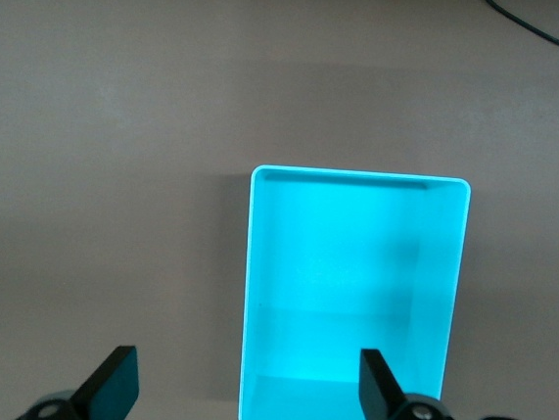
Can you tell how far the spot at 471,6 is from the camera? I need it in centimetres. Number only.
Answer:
48.2
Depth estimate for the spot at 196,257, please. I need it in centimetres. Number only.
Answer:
52.6
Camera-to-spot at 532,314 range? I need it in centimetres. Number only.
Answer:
53.3
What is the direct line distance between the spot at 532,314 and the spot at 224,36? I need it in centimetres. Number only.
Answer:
57.0
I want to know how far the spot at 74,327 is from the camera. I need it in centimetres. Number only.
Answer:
54.0
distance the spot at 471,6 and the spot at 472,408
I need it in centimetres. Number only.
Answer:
55.9
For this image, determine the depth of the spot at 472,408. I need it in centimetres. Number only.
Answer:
55.1
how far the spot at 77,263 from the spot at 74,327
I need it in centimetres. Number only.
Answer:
9.6
